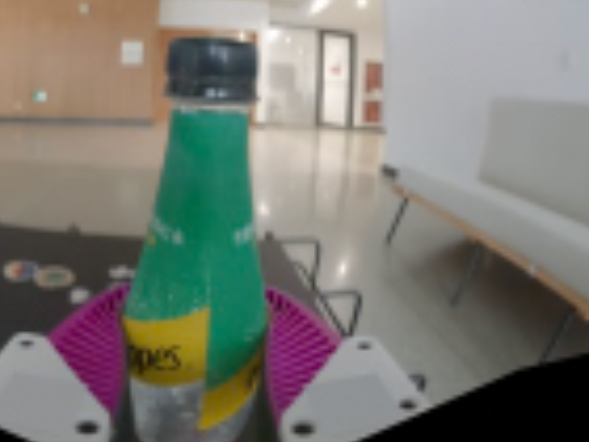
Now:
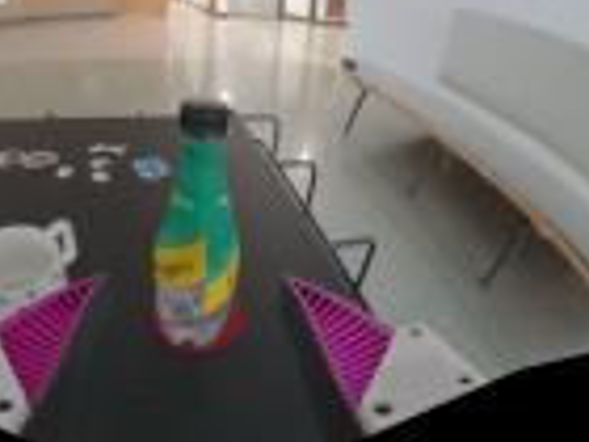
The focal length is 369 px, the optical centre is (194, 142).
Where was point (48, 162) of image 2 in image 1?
[63, 282]
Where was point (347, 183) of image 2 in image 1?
[388, 298]
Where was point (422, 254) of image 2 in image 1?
[465, 364]
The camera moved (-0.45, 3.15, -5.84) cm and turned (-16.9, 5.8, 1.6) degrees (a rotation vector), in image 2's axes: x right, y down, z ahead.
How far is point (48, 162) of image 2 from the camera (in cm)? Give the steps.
Match in image 1: (63, 282)
Lens distortion: too large to triangulate
Depth ≈ 59.3 cm
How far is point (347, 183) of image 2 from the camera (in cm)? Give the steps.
Match in image 1: (388, 298)
Lens distortion: too large to triangulate
Depth ≈ 136.3 cm
